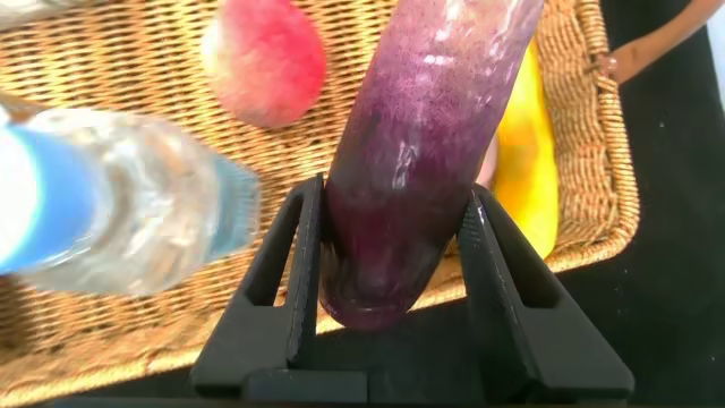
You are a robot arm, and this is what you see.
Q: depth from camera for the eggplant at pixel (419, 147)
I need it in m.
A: The camera is 0.092 metres from the eggplant at pixel (419, 147).
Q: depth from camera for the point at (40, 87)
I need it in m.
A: The camera is 0.235 metres from the point at (40, 87).
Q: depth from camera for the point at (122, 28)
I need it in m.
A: The camera is 0.238 metres from the point at (122, 28).
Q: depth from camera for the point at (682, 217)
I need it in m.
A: The camera is 0.270 metres from the point at (682, 217).
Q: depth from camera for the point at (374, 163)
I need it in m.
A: The camera is 0.097 metres from the point at (374, 163).
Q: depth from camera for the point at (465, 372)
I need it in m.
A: The camera is 0.257 metres from the point at (465, 372).
